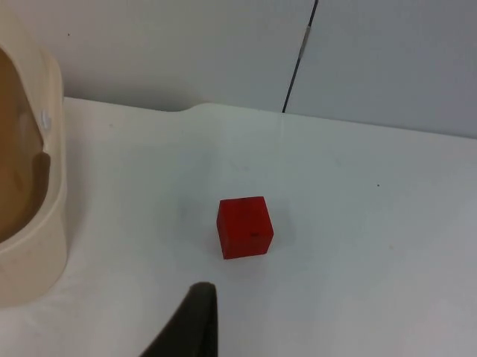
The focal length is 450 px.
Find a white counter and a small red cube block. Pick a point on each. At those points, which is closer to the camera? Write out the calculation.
White counter: pixel (358, 224), depth ≈ 56.0 cm
Small red cube block: pixel (245, 227), depth ≈ 47.7 cm
Compare the depths: 47.7 < 56.0
Closer: small red cube block
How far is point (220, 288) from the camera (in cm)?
48.7
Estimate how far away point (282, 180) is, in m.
0.586
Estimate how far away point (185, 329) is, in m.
0.089
